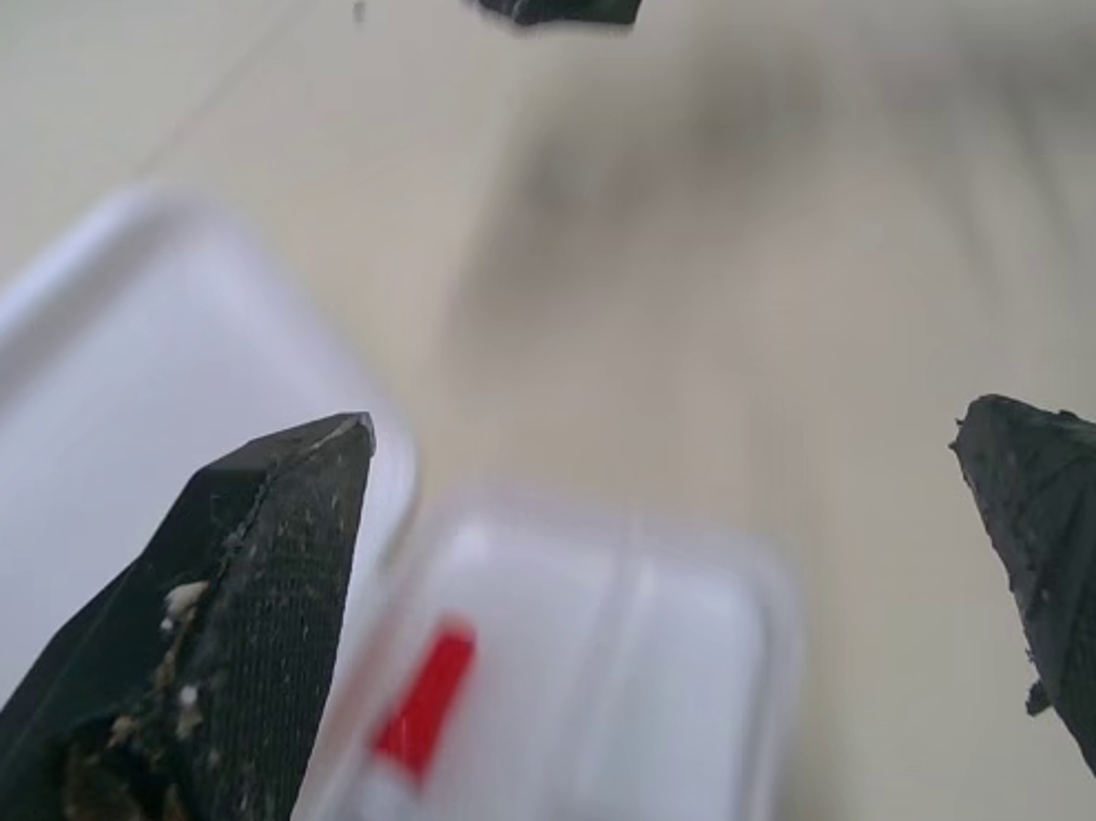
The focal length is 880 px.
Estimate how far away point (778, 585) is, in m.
0.21
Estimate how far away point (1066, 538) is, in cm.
8.1
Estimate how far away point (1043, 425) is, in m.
0.09
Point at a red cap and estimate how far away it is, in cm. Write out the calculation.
Position in the image: (406, 740)
Edges: (396, 765), (453, 621)
Apparent span = sqrt((453 - 396)^2 + (765 - 621)^2) = 155 px
Actual span: about 3.4 cm
Depth = focal length * actual span / apparent span = 880 * 3.4 / 155 = 19.3 cm
